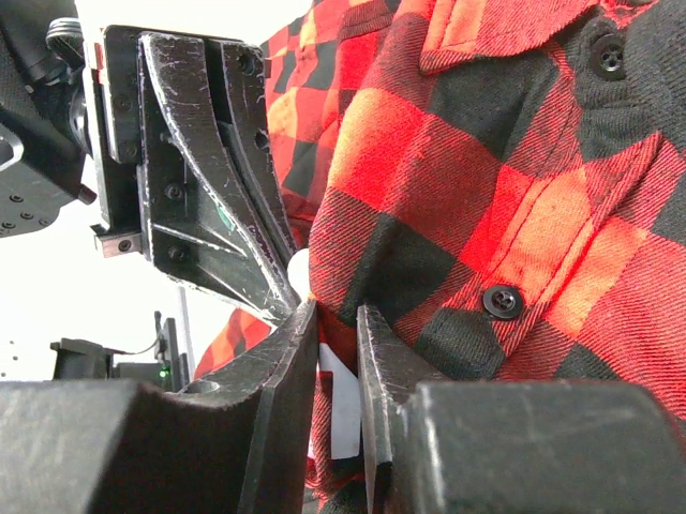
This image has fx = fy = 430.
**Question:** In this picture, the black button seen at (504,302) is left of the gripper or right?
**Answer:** right

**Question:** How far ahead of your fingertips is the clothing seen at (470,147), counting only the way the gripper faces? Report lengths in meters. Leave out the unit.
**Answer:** 0.038

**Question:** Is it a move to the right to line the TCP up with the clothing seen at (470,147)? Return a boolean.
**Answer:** true

